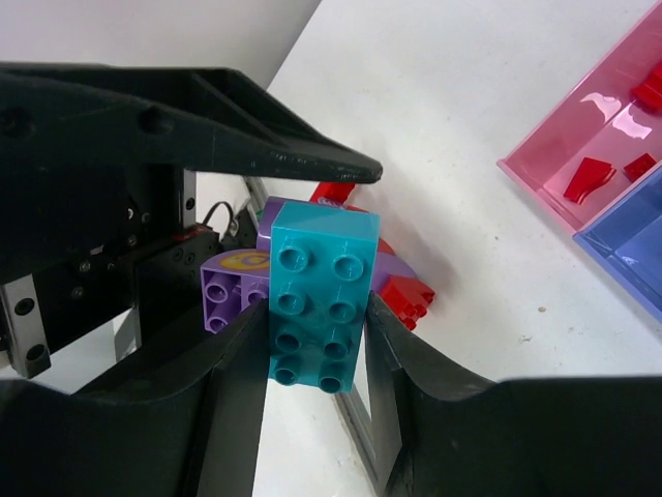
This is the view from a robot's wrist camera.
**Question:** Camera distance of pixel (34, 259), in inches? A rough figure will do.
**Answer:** 5 in

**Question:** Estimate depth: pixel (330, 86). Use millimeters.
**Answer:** 552 mm

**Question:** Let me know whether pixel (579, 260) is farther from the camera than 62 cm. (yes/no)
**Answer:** no

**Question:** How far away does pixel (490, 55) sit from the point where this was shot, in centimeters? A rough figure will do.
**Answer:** 38 cm

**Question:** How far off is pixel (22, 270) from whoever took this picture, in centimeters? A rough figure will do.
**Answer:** 13 cm

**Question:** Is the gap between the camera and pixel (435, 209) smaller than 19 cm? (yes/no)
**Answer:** no

